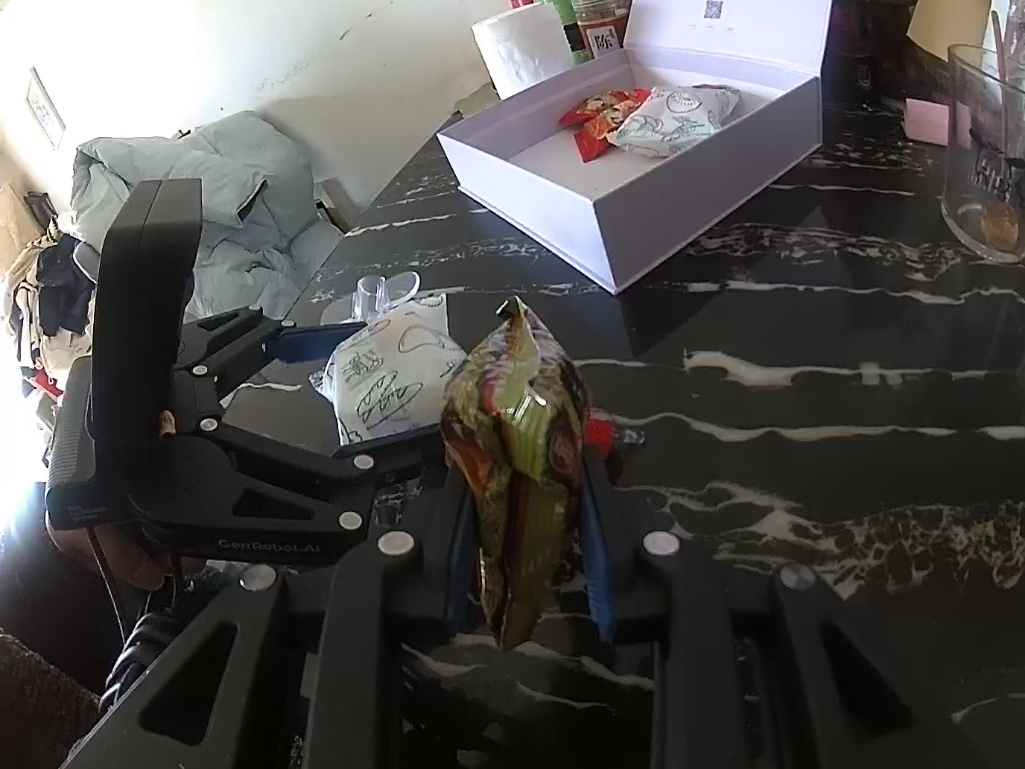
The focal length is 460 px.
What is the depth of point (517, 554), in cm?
10.2
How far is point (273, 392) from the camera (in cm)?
30.1
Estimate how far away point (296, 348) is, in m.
0.216
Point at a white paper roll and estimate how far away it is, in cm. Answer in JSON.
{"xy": [522, 44], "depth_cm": 37.3}
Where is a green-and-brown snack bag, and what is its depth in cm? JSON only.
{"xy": [514, 413], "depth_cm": 9.9}
